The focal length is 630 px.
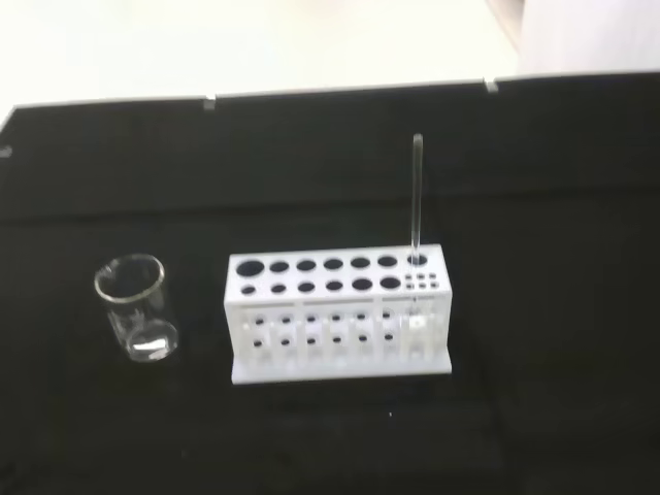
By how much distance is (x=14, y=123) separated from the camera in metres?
1.076

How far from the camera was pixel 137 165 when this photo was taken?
3.181 ft

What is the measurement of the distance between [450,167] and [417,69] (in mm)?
1982

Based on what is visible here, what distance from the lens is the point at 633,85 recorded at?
1.108 metres

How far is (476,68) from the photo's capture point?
2.784 meters

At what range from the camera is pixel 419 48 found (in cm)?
294.0

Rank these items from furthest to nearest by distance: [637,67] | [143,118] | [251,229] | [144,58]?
[144,58]
[637,67]
[143,118]
[251,229]

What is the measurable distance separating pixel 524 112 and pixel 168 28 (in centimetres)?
261.4

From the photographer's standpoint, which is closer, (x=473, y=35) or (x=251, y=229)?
(x=251, y=229)

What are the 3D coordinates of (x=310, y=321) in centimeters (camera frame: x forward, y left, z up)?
(65.7, 2.3, -7.7)

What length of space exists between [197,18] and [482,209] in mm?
2853

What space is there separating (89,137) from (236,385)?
578 millimetres

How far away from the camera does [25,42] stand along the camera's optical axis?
10.242ft

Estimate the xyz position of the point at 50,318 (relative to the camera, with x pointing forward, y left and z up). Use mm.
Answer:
(736, 327, -81)

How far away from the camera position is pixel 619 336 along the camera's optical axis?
68.8 cm

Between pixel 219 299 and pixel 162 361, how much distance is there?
0.102m

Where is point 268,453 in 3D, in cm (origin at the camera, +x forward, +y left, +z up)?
(59.6, 6.1, -19.4)

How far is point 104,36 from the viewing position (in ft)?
10.391

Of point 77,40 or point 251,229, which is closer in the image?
point 251,229

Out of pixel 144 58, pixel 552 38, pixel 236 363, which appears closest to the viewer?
pixel 236 363

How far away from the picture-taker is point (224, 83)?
2.780m

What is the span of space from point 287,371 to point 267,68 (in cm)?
240.3

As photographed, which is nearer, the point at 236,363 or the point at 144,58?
the point at 236,363
